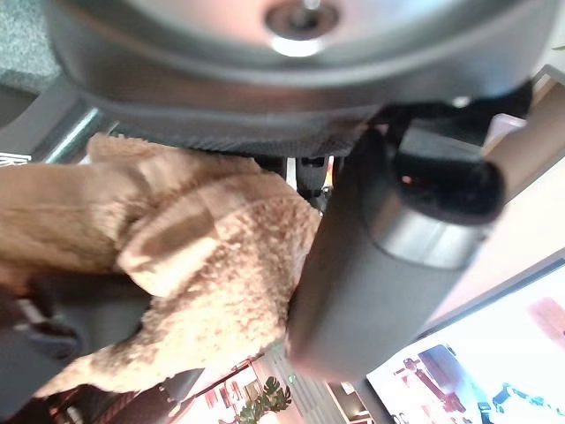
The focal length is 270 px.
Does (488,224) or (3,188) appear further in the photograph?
(3,188)

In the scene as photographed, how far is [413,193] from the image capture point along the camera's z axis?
0.050m

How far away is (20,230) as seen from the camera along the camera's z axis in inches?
3.33

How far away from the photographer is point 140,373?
0.087 metres

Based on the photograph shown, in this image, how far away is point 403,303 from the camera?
0.060 m

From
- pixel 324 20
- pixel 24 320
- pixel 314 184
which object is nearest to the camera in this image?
pixel 324 20

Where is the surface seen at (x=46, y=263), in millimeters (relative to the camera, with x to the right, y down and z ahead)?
(-80, 13, 86)

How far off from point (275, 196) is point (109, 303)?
0.213ft

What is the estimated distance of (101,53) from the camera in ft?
0.154

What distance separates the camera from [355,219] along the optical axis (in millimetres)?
56

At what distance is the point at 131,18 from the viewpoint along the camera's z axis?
0.042 m

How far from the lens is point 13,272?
81mm

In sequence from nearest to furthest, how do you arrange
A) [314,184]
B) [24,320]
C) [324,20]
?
[324,20] → [24,320] → [314,184]

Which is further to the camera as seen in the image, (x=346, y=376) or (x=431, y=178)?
(x=346, y=376)

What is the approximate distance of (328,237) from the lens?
0.067 m

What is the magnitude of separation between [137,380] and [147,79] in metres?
0.091

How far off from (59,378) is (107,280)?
39mm

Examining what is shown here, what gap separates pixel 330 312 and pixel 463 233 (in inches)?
1.46

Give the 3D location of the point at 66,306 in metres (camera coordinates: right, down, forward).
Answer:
(-0.070, 0.025, 0.082)

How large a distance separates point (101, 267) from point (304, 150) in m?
0.078

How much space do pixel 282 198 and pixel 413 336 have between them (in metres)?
0.060

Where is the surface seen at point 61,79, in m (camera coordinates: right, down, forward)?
(-0.204, -0.128, 0.231)

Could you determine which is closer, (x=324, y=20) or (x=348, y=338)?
(x=324, y=20)
